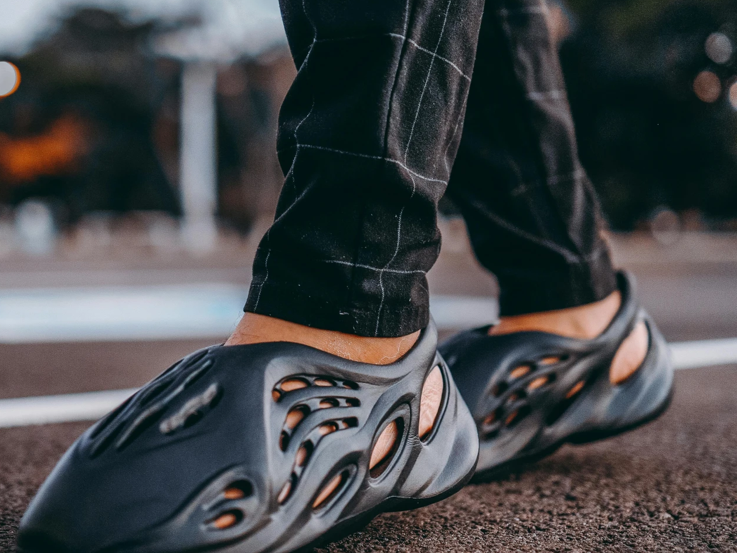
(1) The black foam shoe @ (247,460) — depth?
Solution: About 945 millimetres from the camera.
